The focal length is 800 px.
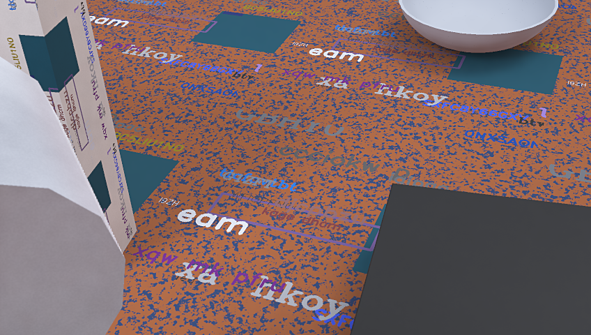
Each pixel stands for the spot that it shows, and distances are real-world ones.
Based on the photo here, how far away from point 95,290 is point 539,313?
25.7 centimetres

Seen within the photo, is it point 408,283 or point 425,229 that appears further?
point 425,229

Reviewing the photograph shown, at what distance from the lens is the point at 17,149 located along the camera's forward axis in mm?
293

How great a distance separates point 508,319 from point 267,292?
17.0 centimetres

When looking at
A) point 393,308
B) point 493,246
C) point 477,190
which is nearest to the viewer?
point 393,308

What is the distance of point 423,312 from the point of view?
1.485 ft

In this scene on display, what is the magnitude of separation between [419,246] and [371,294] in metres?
0.052

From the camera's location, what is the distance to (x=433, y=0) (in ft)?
2.841

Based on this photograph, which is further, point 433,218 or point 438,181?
point 438,181

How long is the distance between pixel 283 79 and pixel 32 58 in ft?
1.136

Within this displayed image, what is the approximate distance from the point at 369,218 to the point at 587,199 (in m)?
0.167

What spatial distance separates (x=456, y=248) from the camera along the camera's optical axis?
494mm

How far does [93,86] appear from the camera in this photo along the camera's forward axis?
1.693ft

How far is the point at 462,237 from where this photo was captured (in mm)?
502

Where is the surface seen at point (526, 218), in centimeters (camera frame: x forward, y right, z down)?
(51.3, 14.9, 3.3)

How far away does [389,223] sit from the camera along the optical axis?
517mm

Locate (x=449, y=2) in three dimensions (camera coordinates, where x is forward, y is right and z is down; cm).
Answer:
(87.1, 16.8, -18.0)

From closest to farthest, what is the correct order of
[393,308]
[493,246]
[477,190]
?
[393,308] < [493,246] < [477,190]

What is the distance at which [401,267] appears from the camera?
48.3 cm

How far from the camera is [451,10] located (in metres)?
0.867

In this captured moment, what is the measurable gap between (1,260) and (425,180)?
41.2 centimetres

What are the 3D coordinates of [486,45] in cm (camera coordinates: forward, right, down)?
(76.0, 18.2, -11.7)
